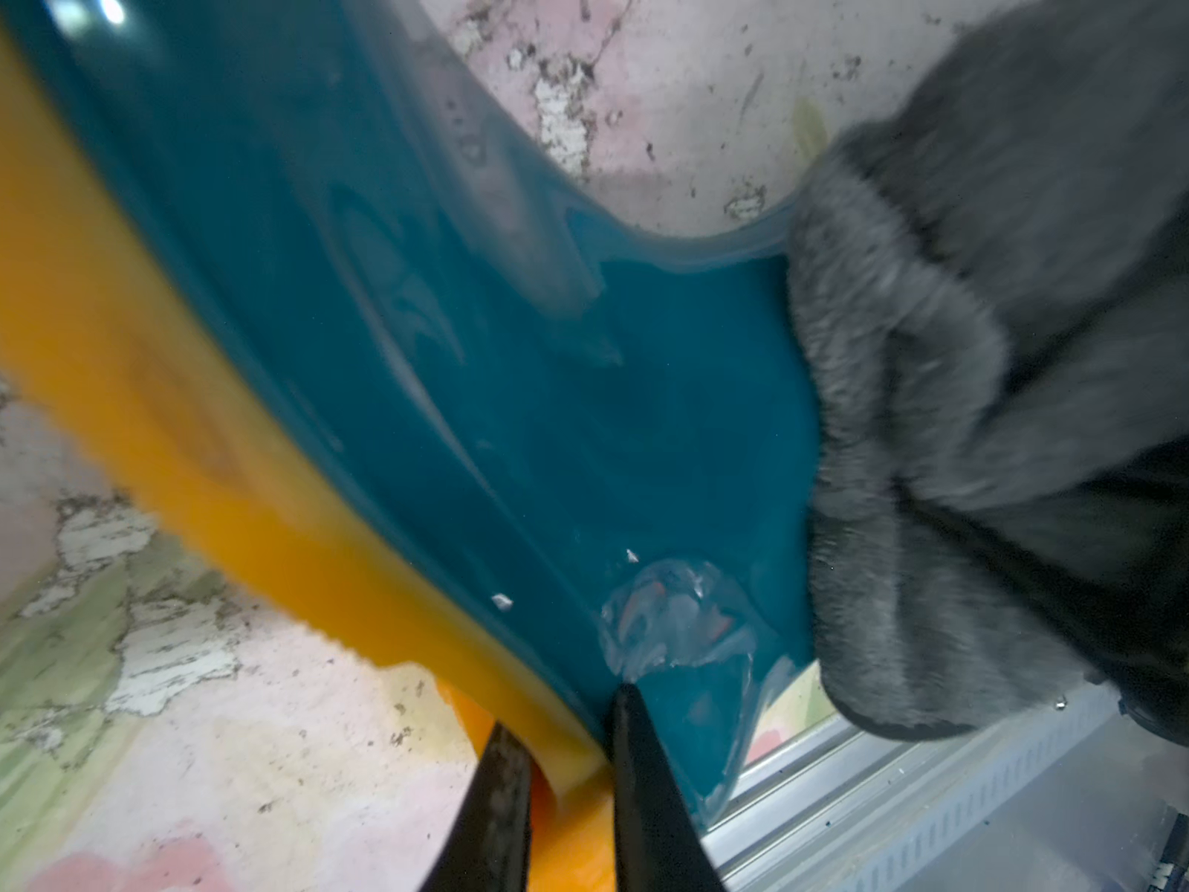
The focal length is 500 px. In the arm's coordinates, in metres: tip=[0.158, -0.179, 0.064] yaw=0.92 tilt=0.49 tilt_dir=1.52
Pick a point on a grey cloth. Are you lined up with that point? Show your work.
Grey cloth: at (947, 386)
Going straight down, the gripper lands at: (494, 585)
Error right in the picture ≈ 0.066 m
Error up in the picture ≈ 0.058 m
Picture right, in the arm's axes = (cos(yaw), sin(yaw)) = (cos(0.92), sin(0.92)) = (0.606, 0.796)
Picture up, in the arm's axes = (-sin(yaw), cos(yaw)) = (-0.796, 0.606)
Move = error right × picture right + error up × picture up = 0.066 × (0.606, 0.796) + 0.058 × (-0.796, 0.606) = (-0.006, 0.088) m
Goal = tip + move = (0.158, -0.179) + (-0.006, 0.088) = (0.152, -0.091) m
Distance to move = √((-0.006)² + 0.088²) = 0.088 m
Lined up (within 0.02 m)? 0.088 ≥ 0.02, so no
